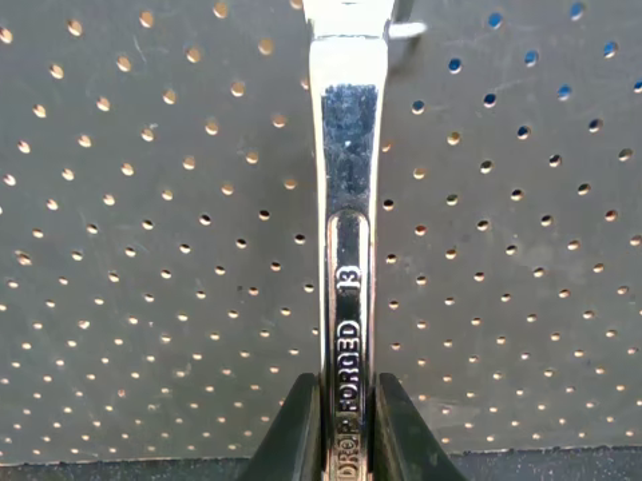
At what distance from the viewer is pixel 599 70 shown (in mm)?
145

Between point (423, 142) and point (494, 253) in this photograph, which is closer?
point (423, 142)

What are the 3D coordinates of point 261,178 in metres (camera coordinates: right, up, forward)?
(-0.024, 0.025, 0.175)

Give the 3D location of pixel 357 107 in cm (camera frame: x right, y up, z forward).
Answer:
(0.6, 2.2, 7.3)

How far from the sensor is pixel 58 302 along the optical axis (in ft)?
0.712

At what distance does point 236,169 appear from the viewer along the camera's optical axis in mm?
174

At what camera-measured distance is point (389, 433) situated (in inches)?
2.74

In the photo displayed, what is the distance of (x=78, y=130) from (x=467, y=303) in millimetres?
180

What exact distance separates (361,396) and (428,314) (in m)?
0.130

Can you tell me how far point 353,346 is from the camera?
8.1 cm

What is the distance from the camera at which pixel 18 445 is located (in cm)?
28.3

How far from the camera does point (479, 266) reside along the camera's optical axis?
0.189 meters

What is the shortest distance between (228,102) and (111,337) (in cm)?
14.2

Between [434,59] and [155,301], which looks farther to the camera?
[155,301]

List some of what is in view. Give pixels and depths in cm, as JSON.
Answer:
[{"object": "chrome wrench", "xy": [349, 201], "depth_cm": 7.6}, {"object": "small metal hook", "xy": [404, 31], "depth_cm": 14.4}]

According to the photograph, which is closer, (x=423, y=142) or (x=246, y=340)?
(x=423, y=142)

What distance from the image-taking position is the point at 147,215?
188mm

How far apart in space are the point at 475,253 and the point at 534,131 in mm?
55
